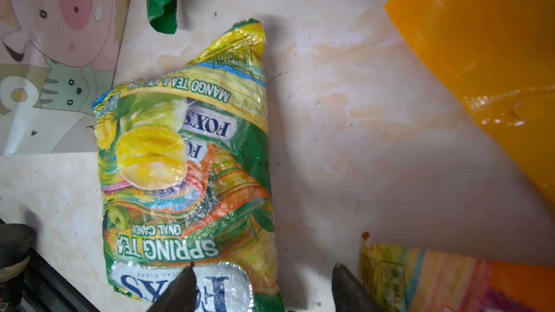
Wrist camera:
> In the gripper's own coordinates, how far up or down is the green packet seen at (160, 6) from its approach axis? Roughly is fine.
11 centimeters up.
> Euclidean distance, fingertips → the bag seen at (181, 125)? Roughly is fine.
About 8 centimeters.
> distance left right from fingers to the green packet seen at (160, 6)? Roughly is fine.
5 centimeters left.
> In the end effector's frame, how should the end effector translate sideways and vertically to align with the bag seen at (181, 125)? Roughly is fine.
4 centimeters left, then 5 centimeters up.
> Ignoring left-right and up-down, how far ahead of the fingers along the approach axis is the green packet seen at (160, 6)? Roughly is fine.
About 8 centimeters.
